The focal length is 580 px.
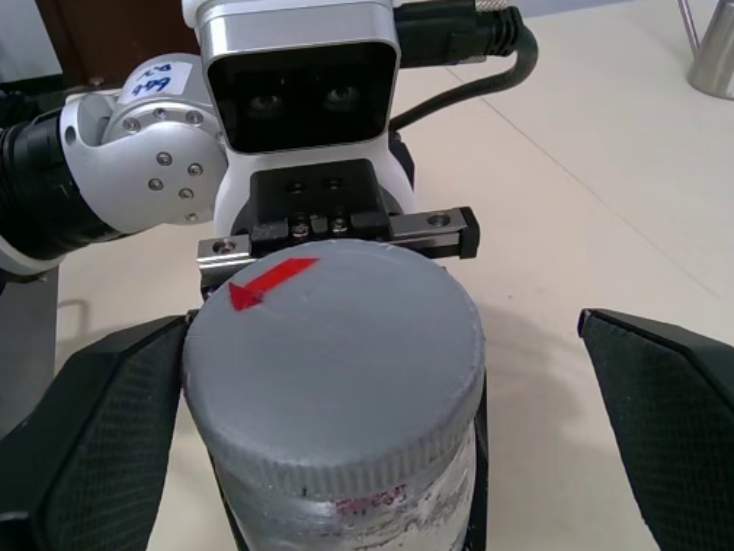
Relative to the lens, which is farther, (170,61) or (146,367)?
(170,61)

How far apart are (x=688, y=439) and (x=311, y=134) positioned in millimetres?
123

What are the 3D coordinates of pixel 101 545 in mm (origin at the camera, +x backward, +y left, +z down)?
(-64, 30, 31)

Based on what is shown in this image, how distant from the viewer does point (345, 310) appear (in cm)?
9.8

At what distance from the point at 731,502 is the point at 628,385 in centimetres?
2.5

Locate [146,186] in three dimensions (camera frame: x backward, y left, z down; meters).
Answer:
(-0.230, 0.089, -0.036)

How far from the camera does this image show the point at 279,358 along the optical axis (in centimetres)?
9.2

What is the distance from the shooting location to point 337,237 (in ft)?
0.49

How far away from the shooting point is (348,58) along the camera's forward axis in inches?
5.45

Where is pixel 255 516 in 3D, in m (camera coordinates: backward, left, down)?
(-0.090, 0.018, 0.038)

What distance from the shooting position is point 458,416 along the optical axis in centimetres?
8.4

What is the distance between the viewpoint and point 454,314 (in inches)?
3.81

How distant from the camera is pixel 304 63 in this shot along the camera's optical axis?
137 millimetres

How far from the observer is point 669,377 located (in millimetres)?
78

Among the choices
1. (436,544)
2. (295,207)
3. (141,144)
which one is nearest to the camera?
(436,544)

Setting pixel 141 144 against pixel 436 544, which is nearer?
pixel 436 544

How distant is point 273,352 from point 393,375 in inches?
0.78

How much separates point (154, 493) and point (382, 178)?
12.3cm

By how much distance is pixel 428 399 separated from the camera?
0.09 m

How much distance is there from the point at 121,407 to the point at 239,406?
0.02 meters

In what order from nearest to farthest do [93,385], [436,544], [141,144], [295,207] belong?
[93,385] → [436,544] → [295,207] → [141,144]

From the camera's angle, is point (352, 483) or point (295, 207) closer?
point (352, 483)

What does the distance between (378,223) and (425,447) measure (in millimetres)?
81
